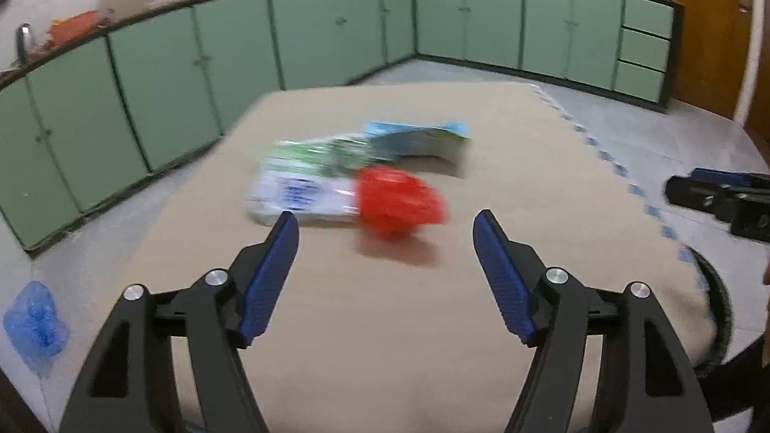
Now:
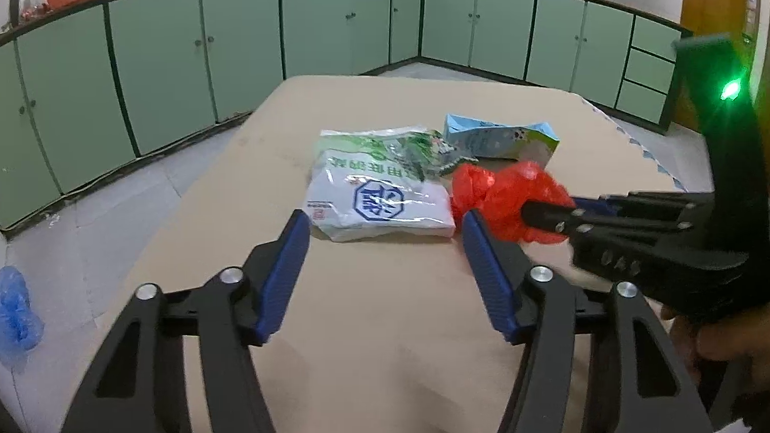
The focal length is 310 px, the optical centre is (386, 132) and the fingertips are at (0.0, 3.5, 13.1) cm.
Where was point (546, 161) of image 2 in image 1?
[461, 156]
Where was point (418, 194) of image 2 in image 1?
[337, 191]
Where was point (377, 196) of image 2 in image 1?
[300, 192]
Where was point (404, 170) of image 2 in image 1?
[327, 171]
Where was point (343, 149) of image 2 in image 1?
[281, 157]
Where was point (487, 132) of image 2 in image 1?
[404, 134]
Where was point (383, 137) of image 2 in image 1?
[318, 144]
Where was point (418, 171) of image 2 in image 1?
[339, 171]
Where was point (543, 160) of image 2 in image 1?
[457, 156]
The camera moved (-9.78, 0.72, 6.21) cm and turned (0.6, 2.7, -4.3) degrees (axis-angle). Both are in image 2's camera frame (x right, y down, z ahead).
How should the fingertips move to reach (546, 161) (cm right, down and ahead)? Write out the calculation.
Match in image 1: (461, 156)
Lens distortion: too large to triangulate
Depth ≈ 28.5 cm
Right of the camera ≈ 16.3 cm
Down from the camera ≈ 3.0 cm
From the fingertips = (right, down, depth) - fingertips = (16.3, 3.0, 28.5) - (0.0, 3.5, 13.1) = (16.3, -0.5, 15.4) cm
Between the fingers? no
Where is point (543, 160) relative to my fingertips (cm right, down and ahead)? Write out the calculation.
Match in image 1: (457, 156)
Lens distortion: too large to triangulate
Depth ≈ 28.8 cm
Right of the camera ≈ 16.0 cm
Down from the camera ≈ 2.9 cm
From the fingertips = (right, down, depth) - fingertips = (16.0, 2.9, 28.8) - (0.0, 3.5, 13.1) = (16.0, -0.6, 15.7) cm
Between the fingers? no
